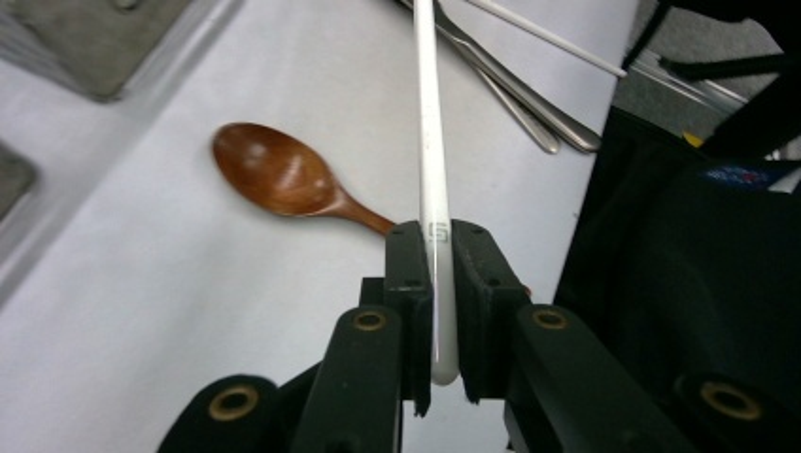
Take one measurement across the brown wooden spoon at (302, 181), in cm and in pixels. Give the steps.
True size ≈ 3.3 cm
Edges: (287, 213), (316, 156)
Size in pixels = √((316 − 287)² + (213 − 156)²) = 64 px
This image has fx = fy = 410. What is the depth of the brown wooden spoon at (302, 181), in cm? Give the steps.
Depth = focal length × true size ÷ size in pixels = 410 × 3.3 ÷ 64 = 21.1 cm
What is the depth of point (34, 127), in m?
0.204
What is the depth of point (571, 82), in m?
0.281
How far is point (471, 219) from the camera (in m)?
0.237
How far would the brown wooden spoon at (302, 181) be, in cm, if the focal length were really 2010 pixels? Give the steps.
Depth = focal length × true size ÷ size in pixels = 2010 × 3.3 ÷ 64 = 103.6 cm
